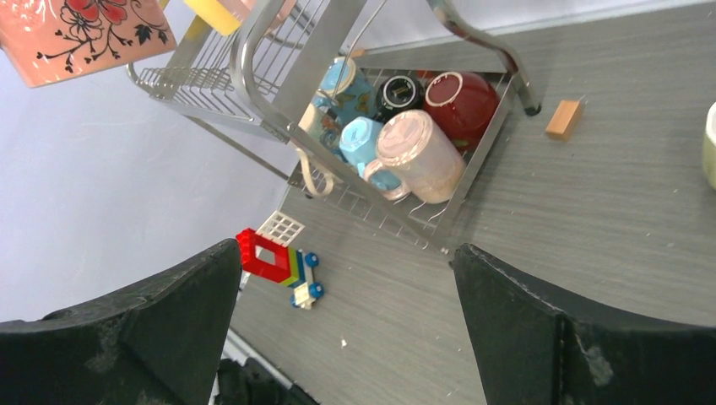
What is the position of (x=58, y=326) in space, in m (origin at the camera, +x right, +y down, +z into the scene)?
(-0.052, 0.021, 0.064)

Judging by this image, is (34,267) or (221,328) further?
(34,267)

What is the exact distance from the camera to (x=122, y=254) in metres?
0.713

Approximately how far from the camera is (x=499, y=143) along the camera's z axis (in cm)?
56.8

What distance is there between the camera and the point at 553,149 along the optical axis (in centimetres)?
51.2

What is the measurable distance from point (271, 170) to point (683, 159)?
61.7cm

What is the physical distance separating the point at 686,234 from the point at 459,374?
0.301 metres

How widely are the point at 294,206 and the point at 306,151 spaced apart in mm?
539

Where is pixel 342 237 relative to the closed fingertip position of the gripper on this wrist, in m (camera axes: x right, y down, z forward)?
(-0.018, 0.040, 0.548)

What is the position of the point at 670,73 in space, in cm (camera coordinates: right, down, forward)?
(40.1, -16.9, 45.7)

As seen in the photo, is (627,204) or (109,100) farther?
(109,100)

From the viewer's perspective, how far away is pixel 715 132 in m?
0.313

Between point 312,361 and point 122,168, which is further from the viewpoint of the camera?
point 122,168

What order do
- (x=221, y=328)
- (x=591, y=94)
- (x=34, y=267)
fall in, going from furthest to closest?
(x=34, y=267), (x=591, y=94), (x=221, y=328)

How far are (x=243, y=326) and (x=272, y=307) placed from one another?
9.0cm

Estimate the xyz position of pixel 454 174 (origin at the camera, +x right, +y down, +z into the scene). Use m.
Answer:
(0.139, -0.045, 0.503)

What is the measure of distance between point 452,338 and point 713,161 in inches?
13.30

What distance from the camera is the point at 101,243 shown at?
0.685 metres

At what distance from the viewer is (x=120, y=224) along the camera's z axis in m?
0.700

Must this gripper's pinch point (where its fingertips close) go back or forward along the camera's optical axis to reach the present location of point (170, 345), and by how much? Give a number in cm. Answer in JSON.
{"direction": "back", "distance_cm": 5.7}

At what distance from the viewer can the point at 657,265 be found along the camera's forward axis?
1.283 ft

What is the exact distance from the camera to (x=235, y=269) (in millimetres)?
144

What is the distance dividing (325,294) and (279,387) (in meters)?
0.175

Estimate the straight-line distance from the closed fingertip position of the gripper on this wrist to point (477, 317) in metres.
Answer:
0.055

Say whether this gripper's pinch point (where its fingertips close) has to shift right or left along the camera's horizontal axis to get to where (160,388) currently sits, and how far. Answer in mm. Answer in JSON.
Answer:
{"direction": "left", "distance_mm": 44}

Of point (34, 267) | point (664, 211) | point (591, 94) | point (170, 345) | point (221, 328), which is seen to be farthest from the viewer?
point (34, 267)

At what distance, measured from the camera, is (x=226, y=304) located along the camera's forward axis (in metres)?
0.133
